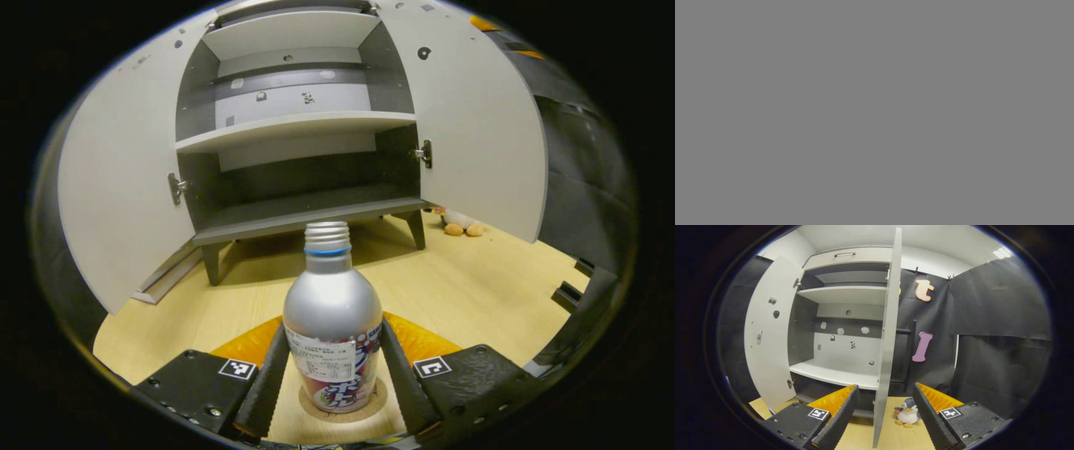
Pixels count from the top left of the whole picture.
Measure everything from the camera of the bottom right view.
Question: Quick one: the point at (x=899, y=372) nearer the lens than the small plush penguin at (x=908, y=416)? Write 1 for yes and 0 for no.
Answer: 0

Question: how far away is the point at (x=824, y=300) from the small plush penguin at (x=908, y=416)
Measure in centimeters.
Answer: 86.3

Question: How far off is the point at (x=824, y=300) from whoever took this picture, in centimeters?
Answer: 58.4

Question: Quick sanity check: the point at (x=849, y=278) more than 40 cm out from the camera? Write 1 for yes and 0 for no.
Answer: 1

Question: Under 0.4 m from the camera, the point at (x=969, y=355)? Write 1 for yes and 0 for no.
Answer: 0

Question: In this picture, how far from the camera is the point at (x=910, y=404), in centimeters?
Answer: 43.7

